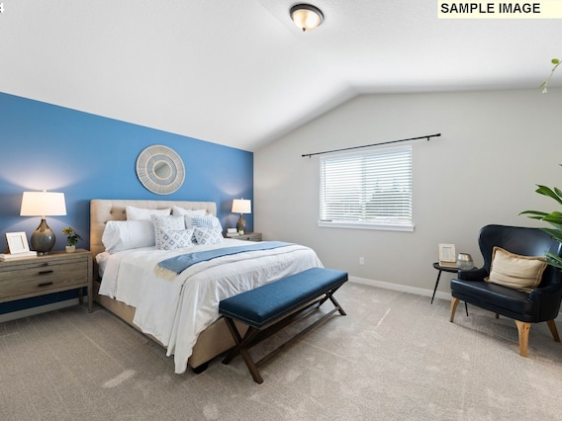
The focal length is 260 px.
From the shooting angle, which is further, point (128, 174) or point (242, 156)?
point (242, 156)

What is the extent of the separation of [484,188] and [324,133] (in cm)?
237

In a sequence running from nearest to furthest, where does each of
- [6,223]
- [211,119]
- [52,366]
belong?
1. [52,366]
2. [6,223]
3. [211,119]

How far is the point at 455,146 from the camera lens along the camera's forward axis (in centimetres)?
335

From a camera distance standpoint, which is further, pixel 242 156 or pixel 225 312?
pixel 242 156

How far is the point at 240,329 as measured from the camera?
2.25 meters

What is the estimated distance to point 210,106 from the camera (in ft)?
11.8

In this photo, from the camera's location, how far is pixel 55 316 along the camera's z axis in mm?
2773

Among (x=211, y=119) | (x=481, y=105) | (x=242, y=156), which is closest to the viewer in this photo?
(x=481, y=105)

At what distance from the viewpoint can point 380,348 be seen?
2227mm

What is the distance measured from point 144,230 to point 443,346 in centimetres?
335

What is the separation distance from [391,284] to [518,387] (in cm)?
204

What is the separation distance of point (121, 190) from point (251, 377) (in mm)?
2973

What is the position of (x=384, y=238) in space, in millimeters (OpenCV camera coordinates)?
(1521, 416, 3876)

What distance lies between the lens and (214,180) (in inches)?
184

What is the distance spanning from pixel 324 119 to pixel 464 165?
7.13 ft

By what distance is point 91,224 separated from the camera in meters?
3.16

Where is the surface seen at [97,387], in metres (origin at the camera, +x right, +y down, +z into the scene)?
(-1.21, 1.17, 1.69)

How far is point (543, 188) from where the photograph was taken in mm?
2017

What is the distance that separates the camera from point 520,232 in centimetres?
274

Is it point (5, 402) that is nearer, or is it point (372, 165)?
point (5, 402)

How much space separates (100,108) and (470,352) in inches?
181

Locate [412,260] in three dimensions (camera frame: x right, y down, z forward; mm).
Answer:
(1819, 695, 3659)
